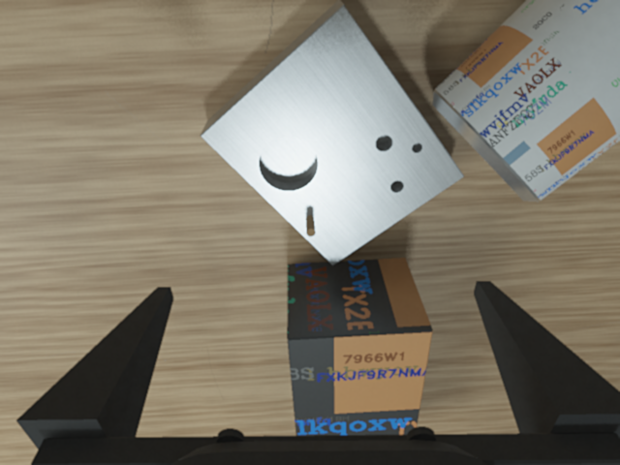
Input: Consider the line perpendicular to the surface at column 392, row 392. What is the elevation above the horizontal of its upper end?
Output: 90 degrees
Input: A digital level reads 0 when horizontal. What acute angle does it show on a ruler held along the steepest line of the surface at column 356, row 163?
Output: 0 degrees
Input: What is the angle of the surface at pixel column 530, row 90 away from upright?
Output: 52 degrees
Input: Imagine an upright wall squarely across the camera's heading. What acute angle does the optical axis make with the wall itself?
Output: 33 degrees
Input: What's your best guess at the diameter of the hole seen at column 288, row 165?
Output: 1 in
